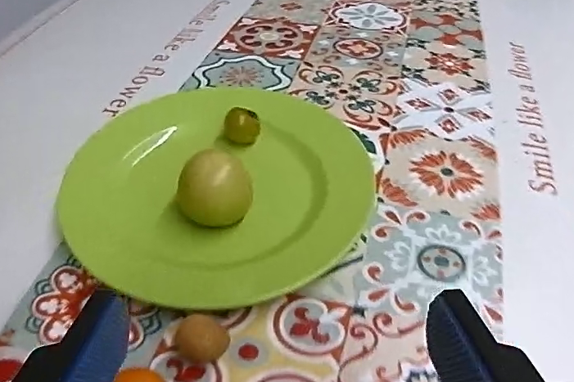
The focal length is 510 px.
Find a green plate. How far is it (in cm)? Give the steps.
Pixel: (313, 176)
Edge pixels: (66, 240), (368, 156)
Span in the image = sqrt((368 - 66)^2 + (240 - 156)^2) = 313 px
Actual span ≈ 21.3 cm
Depth = focal length * actual span / span in the image = 510 * 21.3 / 313 = 34.7 cm
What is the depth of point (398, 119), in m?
0.429
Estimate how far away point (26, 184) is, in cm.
36.6
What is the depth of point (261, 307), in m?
0.284
